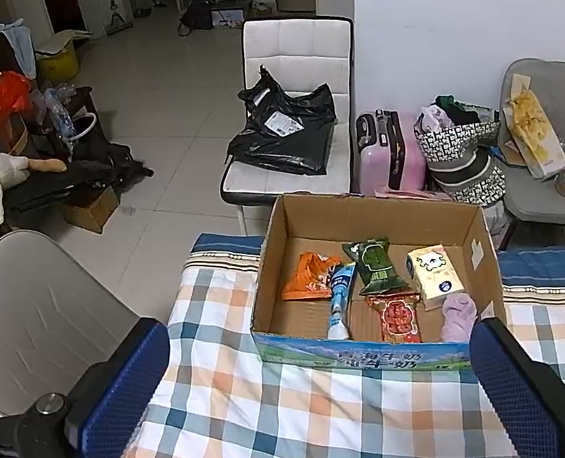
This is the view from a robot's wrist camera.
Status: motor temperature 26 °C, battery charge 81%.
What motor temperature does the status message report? The reported motor temperature is 26 °C.
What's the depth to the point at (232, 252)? approximately 0.70 m
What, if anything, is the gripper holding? The gripper is not holding anything.
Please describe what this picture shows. The picture shows an open cardboard box containing several packaged items on a checked cloth, with chairs, bags and a pink suitcase in the room behind it.
